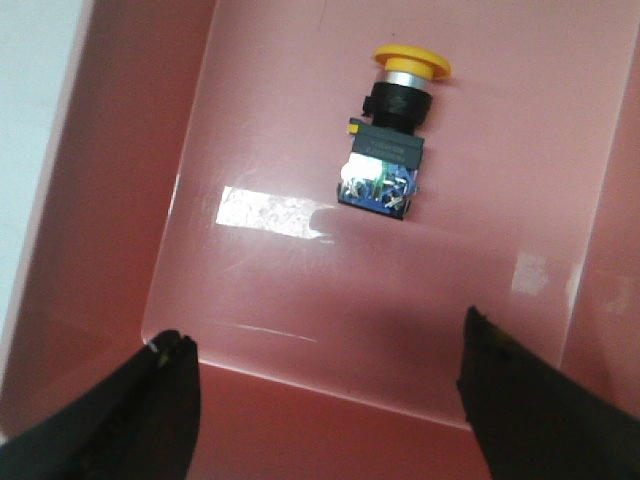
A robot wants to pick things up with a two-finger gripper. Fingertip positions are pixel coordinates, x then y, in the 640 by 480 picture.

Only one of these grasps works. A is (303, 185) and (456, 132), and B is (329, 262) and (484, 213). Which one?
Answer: A

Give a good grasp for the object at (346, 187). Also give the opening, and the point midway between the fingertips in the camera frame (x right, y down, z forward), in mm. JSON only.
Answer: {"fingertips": [[328, 121], [440, 154]], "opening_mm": 59, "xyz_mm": [34, -46, 251]}

